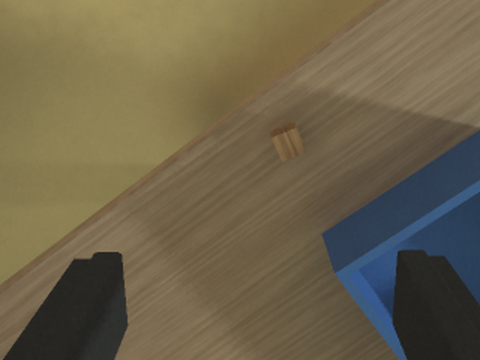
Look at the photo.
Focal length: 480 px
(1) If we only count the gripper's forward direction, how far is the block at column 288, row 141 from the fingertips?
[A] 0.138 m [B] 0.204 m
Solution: B
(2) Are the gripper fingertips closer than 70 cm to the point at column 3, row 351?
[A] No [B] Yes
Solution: B
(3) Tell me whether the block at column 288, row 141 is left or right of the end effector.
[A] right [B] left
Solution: A
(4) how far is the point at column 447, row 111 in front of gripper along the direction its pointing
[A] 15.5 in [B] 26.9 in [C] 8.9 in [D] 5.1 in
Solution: C
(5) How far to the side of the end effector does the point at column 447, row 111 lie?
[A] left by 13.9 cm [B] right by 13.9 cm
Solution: B
